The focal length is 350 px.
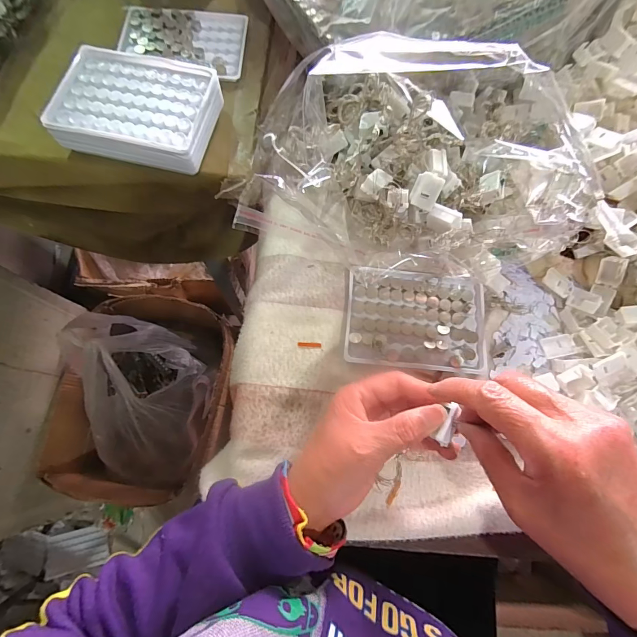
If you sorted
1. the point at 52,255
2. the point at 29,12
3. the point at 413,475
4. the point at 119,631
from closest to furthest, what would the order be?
the point at 119,631 → the point at 413,475 → the point at 29,12 → the point at 52,255

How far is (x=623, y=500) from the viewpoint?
155mm

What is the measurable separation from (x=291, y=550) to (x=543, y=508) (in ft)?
0.49

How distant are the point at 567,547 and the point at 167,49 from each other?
52.1cm

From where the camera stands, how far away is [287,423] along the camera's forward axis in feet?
1.01

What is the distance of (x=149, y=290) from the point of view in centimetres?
83.3

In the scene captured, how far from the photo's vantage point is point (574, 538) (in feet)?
0.54

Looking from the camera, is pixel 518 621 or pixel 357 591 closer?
pixel 357 591

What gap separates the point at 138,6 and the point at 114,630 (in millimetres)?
572

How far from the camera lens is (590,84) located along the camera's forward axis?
1.204ft

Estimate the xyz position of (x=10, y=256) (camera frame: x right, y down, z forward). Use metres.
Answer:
(-0.741, -0.149, 0.850)

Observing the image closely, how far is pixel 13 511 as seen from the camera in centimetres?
67.8

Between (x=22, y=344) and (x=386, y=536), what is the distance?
711mm

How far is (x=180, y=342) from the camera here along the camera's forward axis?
0.74 meters

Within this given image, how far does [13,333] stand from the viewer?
0.62 meters

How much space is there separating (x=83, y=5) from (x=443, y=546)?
66.0 centimetres

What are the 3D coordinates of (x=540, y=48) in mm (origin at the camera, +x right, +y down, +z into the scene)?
(220, -267, 350)

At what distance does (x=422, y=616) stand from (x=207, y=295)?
77.0 cm

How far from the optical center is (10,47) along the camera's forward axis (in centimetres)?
36.8

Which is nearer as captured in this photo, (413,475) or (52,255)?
(413,475)

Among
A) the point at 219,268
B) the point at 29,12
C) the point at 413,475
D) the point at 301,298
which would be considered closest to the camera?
the point at 413,475

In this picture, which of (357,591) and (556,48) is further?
(556,48)

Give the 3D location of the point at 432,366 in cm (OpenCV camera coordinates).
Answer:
(10.3, 4.4, 32.0)
